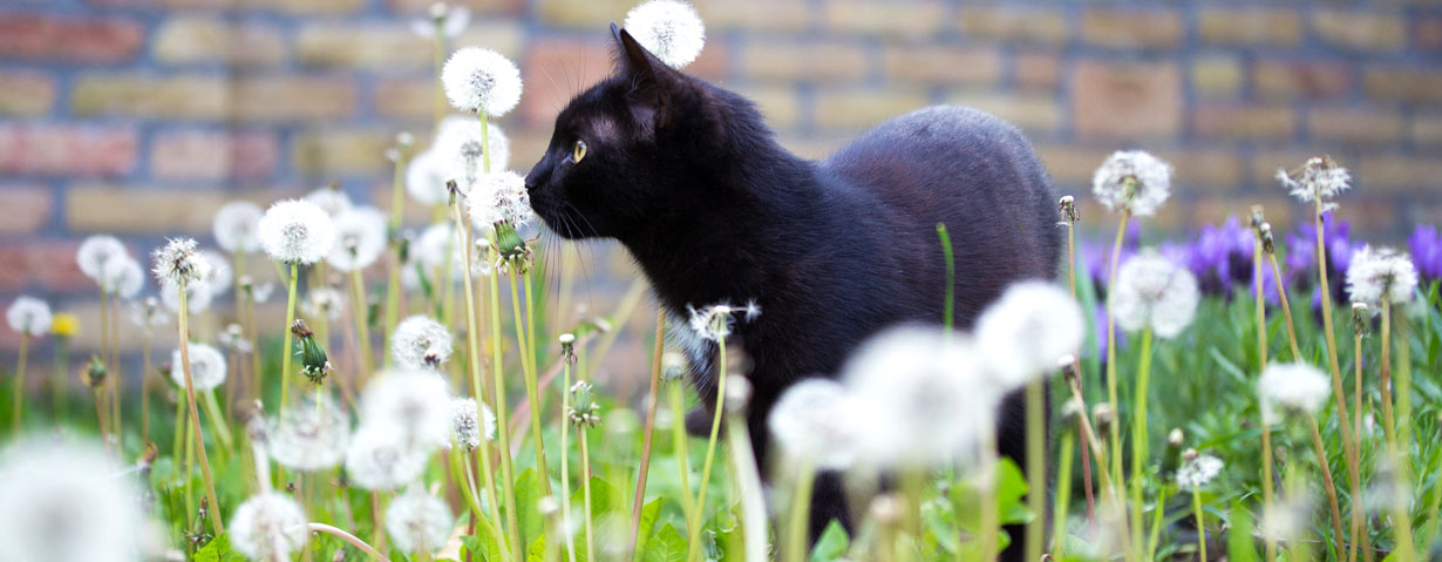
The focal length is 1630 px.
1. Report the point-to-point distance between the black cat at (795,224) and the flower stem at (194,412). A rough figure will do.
43 cm
